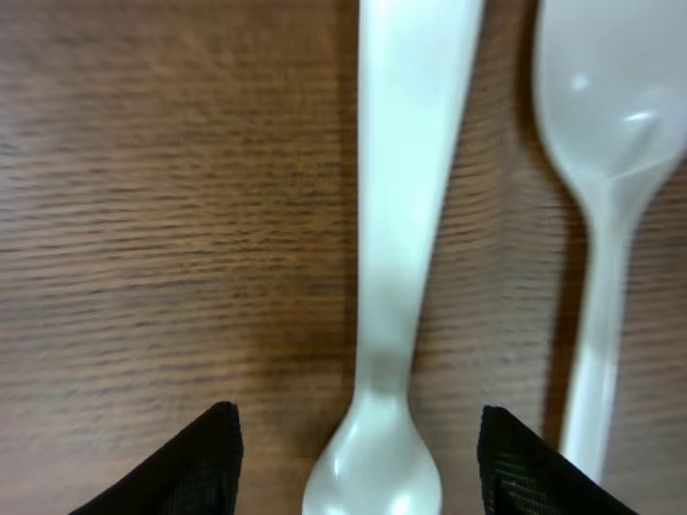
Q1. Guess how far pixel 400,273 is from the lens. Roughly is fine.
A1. About 0.10m

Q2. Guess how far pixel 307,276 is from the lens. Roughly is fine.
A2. About 0.10m

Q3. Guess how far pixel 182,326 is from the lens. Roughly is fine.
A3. About 0.10m

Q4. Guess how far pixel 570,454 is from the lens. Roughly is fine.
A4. About 0.12m

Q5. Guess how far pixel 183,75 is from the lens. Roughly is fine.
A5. About 0.09m

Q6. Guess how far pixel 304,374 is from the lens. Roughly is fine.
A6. About 0.11m

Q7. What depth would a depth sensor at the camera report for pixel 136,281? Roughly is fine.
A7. About 0.10m

